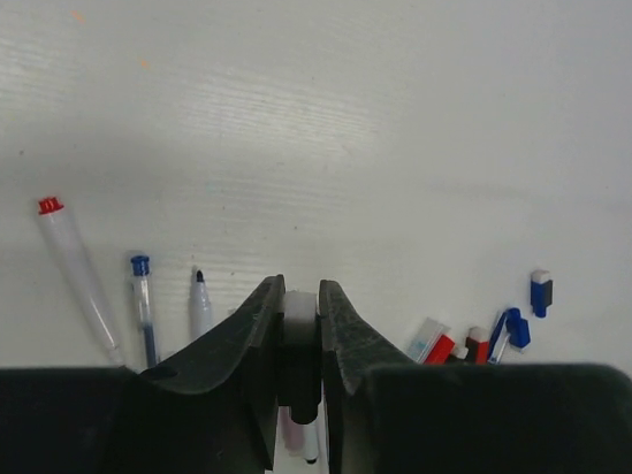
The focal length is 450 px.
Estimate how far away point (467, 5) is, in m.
0.277
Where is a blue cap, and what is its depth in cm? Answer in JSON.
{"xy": [141, 262], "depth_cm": 20.5}
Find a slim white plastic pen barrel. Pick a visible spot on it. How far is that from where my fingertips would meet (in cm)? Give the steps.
Where the fingertips would meet: at (302, 286), depth ≈ 14.9 cm
Slim white plastic pen barrel: at (56, 222), depth ≈ 18.8 cm
Ahead = object depth - fingertip depth = 18.8 - 14.9 = 3.9 cm
Right of the fingertips ≈ -10.5 cm
Down from the fingertips ≈ -2.3 cm
Total distance = √(ahead² + right² + down²) = √(3.9² + (-10.5)² + (-2.3)²) = 11.4 cm
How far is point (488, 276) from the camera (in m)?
0.340
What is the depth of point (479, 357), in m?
0.335
